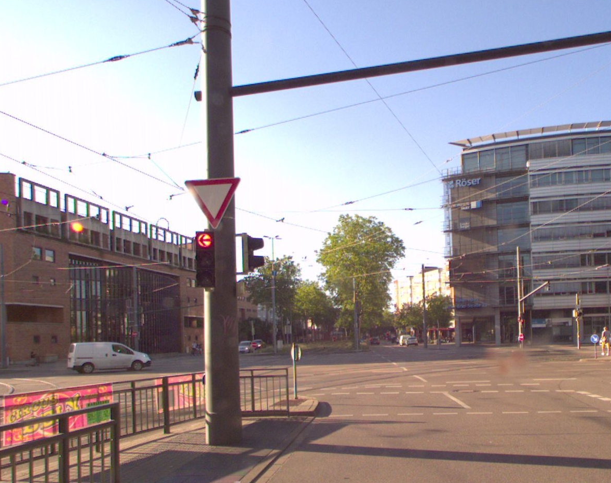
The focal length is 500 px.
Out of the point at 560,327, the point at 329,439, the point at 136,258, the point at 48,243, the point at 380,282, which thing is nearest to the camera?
the point at 329,439

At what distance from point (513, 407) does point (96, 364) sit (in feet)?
90.6

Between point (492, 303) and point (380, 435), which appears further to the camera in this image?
point (492, 303)

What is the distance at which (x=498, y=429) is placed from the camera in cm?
745

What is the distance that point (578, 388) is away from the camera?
12641 millimetres

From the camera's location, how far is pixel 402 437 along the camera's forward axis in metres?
7.27

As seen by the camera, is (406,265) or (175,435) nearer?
(175,435)

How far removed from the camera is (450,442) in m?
6.67

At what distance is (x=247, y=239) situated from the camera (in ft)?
26.1

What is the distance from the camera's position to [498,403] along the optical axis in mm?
10368

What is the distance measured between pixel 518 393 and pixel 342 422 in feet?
19.3

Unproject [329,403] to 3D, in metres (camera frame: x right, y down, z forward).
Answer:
(0.59, 3.75, 11.57)

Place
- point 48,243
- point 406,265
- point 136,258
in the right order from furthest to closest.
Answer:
point 136,258
point 48,243
point 406,265

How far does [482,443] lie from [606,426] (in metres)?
2.51

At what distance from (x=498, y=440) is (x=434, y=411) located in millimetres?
3032

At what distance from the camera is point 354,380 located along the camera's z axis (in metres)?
18.2

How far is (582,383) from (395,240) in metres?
59.8

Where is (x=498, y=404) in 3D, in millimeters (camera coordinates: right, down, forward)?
(4289, 3502, 10237)

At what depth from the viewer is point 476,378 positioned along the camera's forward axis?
1663cm

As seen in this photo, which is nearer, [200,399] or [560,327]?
[200,399]

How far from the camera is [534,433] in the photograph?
22.8 feet

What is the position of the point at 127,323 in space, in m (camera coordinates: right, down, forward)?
(-21.03, 10.15, 65.13)

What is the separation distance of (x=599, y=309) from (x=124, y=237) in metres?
64.5
